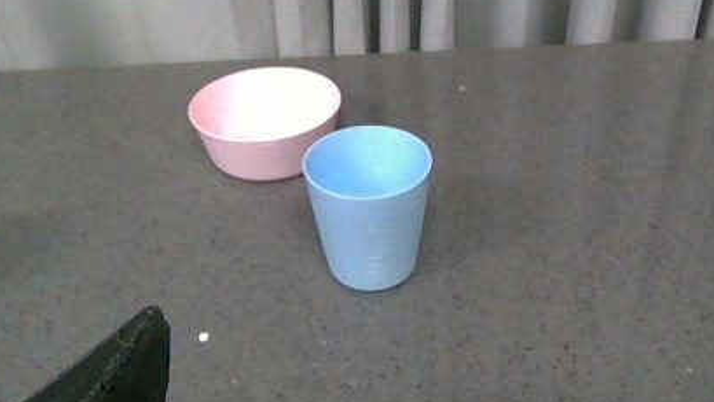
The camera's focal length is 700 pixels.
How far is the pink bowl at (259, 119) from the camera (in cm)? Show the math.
Physical size ≈ 11.4 cm
Edge pixels: (191, 123), (334, 123)
Apparent size = 334 - 191 = 143 px
Distance = focal length * physical size / apparent size = 700 * 11.4 / 143 = 55.8 cm
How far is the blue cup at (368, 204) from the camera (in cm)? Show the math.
Physical size ≈ 10.2 cm
Edge pixels: (368, 126), (368, 289)
Apparent size = 289 - 126 = 163 px
Distance = focal length * physical size / apparent size = 700 * 10.2 / 163 = 43.8 cm
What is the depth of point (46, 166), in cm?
55.8
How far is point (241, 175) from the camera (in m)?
0.54
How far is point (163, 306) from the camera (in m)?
0.42
